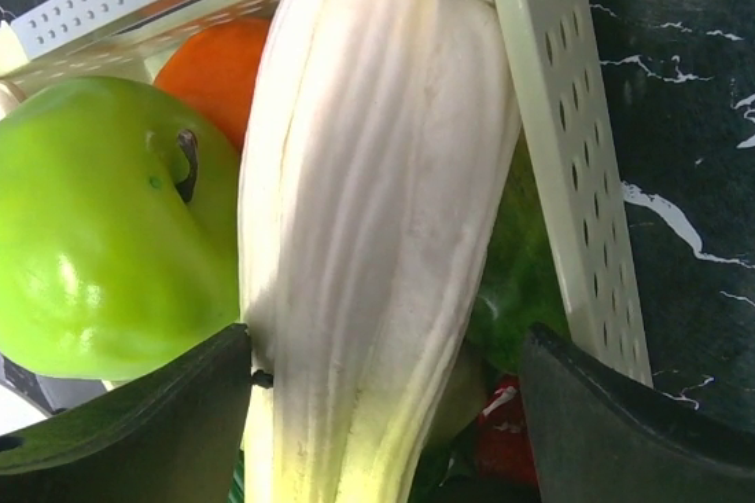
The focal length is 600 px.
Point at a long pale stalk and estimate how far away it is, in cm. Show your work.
Position in the image: (358, 238)
Endpoints: (239, 236), (479, 285)
Size in pixels = sqrt((479 - 239)**2 + (285 - 236)**2) = 245 px
True size ~ 5.4 cm
Depth = focal length * true size / size in pixels = 600 * 5.4 / 245 = 13.2 cm
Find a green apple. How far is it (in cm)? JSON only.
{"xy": [70, 267], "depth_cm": 12.4}
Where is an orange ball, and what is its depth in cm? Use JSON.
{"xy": [216, 68], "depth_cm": 16.6}
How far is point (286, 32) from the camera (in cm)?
11.7
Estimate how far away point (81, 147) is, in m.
0.128
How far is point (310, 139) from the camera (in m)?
0.115
